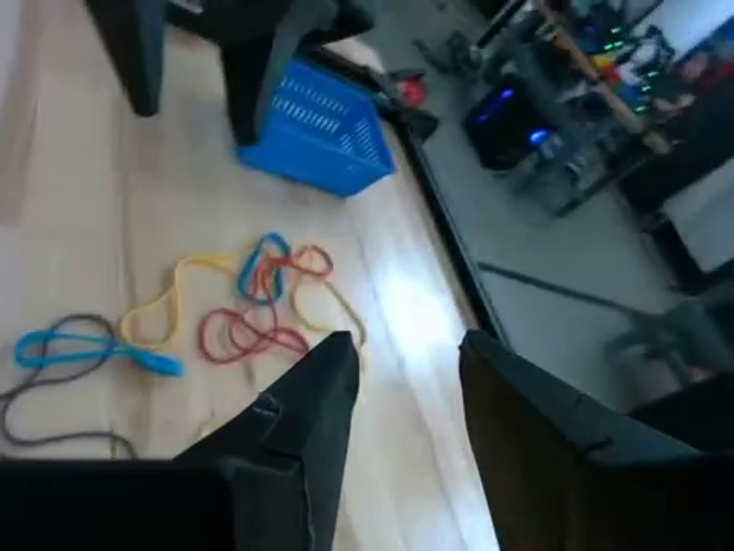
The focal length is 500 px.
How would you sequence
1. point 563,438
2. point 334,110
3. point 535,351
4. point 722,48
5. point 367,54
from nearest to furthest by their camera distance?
point 563,438 < point 334,110 < point 367,54 < point 535,351 < point 722,48

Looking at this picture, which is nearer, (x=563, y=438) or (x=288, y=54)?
(x=563, y=438)

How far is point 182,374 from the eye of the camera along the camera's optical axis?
293 millimetres

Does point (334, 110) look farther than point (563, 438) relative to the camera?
Yes

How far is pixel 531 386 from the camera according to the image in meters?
0.08

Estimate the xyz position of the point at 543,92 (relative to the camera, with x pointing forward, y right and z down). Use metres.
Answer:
(3.155, 1.130, -1.169)

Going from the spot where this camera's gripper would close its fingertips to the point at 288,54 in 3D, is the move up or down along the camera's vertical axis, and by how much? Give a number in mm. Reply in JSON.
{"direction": "up", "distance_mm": 122}

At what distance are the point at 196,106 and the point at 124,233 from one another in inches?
6.61

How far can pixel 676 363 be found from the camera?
280.0 centimetres

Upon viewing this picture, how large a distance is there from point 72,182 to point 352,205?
256 millimetres

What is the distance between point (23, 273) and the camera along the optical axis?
0.27 meters

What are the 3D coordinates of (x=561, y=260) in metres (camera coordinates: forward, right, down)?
(3.162, 1.244, -0.093)

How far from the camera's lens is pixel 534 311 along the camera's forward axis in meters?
2.54

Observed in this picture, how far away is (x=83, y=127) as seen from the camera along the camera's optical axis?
344 mm

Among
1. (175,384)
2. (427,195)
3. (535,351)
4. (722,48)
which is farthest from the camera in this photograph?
(722,48)

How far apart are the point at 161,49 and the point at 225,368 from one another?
0.633 ft

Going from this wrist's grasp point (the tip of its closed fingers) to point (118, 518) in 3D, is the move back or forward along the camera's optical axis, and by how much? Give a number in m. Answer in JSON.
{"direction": "back", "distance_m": 0.075}

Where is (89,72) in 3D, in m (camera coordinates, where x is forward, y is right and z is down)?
(0.378, -0.213, -0.156)

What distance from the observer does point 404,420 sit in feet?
1.27

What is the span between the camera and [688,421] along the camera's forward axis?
82.92 inches

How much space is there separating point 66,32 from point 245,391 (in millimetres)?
315

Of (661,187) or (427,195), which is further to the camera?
(661,187)

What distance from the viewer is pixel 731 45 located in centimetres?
323.8

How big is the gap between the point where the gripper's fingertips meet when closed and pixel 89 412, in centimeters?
21.3

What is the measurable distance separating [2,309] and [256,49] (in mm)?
182

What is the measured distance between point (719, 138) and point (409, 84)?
3.05m

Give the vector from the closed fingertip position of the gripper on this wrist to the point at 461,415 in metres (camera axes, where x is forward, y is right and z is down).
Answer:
(0.323, 0.071, 0.104)
